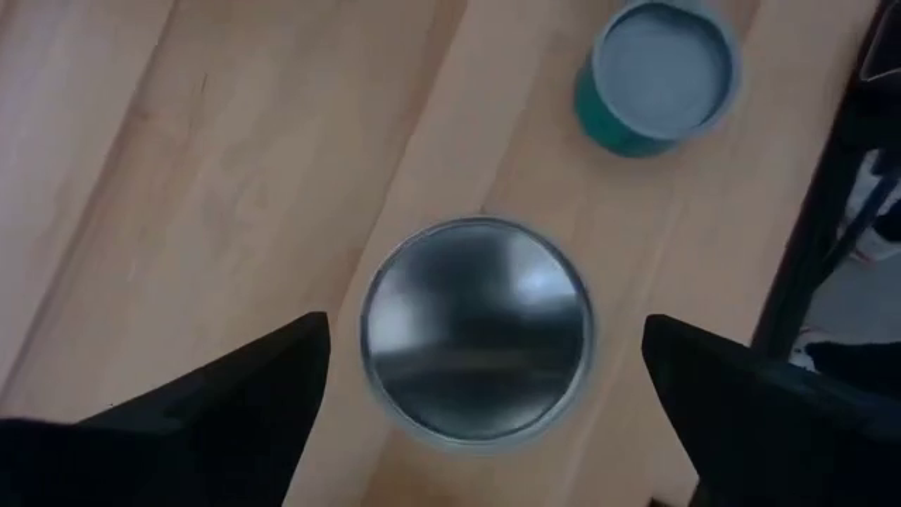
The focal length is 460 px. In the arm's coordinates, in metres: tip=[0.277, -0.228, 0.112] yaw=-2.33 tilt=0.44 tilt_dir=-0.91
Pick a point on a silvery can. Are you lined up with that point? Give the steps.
Silvery can: pixel (476, 331)
Where the gripper would land: (485, 332)
Error right in the image ≈ -0.003 m
Error up in the image ≈ 0.000 m
Image right, in the arm's axes = (cos(yaw), sin(yaw)) = (cos(-2.33), sin(-2.33)) = (-0.688, -0.725)
Image up, in the arm's axes = (-sin(yaw), cos(yaw)) = (0.725, -0.688)
Move = error right × image right + error up × image up = -0.003 × (-0.688, -0.725) + 0.000 × (0.725, -0.688) = (0.002, 0.002) m
New position = tip + move = (0.277, -0.228) + (0.002, 0.002) = (0.279, -0.226) m
Distance to move = √(0.002² + 0.002²) = 0.003 m
Lined up (within 0.02 m)? 0.003 < 0.02, so yes
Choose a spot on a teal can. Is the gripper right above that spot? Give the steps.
Teal can: pixel (659, 78)
Where the gripper would land: (485, 332)
Error right in the image ≈ 0.089 m
Error up in the image ≈ 0.109 m
Image right, in the arm's axes = (cos(yaw), sin(yaw)) = (cos(-2.33), sin(-2.33)) = (-0.688, -0.725)
Image up, in the arm's axes = (-sin(yaw), cos(yaw)) = (0.725, -0.688)
Move = error right × image right + error up × image up = 0.089 × (-0.688, -0.725) + 0.109 × (0.725, -0.688) = (0.018, -0.140) m
New position = tip + move = (0.277, -0.228) + (0.018, -0.140) = (0.295, -0.368) m
Distance to move = √(0.018² + (-0.140)²) = 0.141 m
Lined up (within 0.02 m)? 0.141 ≥ 0.02, so no
